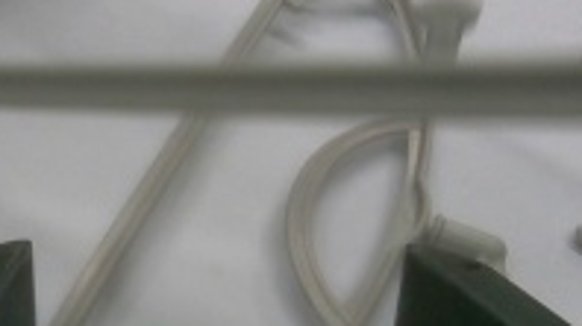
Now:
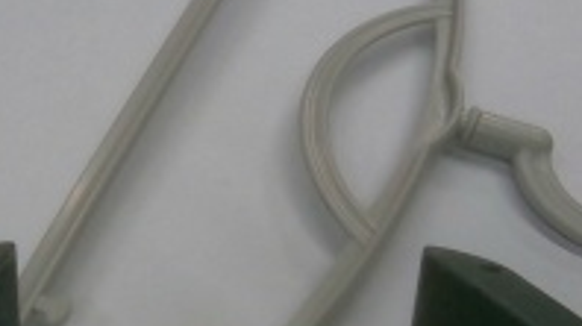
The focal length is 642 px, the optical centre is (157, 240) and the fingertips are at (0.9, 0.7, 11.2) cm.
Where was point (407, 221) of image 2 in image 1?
[378, 316]
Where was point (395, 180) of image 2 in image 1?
[368, 278]
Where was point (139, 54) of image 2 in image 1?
[144, 146]
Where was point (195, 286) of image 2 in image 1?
out of view
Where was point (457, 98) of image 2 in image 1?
[424, 205]
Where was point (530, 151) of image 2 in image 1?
[486, 258]
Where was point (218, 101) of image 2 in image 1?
[214, 195]
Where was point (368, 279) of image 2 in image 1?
out of view
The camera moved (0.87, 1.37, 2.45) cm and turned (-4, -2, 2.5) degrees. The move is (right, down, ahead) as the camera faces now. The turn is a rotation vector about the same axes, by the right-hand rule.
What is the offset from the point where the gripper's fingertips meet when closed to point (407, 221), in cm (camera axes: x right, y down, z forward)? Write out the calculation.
In image 1: (378, 316)
Lens distortion: small
With the camera's turn undone = (378, 316) rotated by (4, 2, -2.5) degrees = (404, 261)
Shift in y = 261 - 221 = 40 px
Pixels from centre = 261 - 240 = 21 px
Depth = (focal length * move down - pixels from centre * move ahead) / shift = (642 * 1.37 - 21 * 2.45) / 40 = (879.54 - 51.45) / 40 = 828.09 / 40 = 20.7 cm
Right of the camera = (x - centre x) * depth / focal length = (407 - 157) * 20.7 / 642 = 8.1 cm
Down from the camera = (y - centre y) * depth / focal length = (221 - 240) * 20.7 / 642 = -0.6 cm
Offset = (right, down, depth) - fingertips = (8.1, -0.6, 20.7) - (0.9, 0.7, 11.2) = (7.2, -1.3, 9.5) cm
Is that point where the fingertips would close? no
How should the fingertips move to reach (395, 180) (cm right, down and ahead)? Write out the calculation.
In image 1: (368, 278)
Lens distortion: small
With the camera's turn undone = (368, 278) rotated by (4, 2, -2.5) degrees = (393, 224)
Shift in y = 224 - 180 = 44 px
Pixels from centre = 224 - 240 = -16 px
Depth = (focal length * move down - pixels from centre * move ahead) / shift = (642 * 1.37 - (-16) * 2.45) / 44 = (879.54 - (-39.2)) / 44 = 918.74 / 44 = 20.9 cm
Right of the camera = (x - centre x) * depth / focal length = (395 - 157) * 20.9 / 642 = 7.7 cm
Down from the camera = (y - centre y) * depth / focal length = (180 - 240) * 20.9 / 642 = -2.0 cm
Offset = (right, down, depth) - fingertips = (7.7, -2.0, 20.9) - (0.9, 0.7, 11.2) = (6.8, -2.7, 9.7) cm
Is that point where the fingertips would close? no
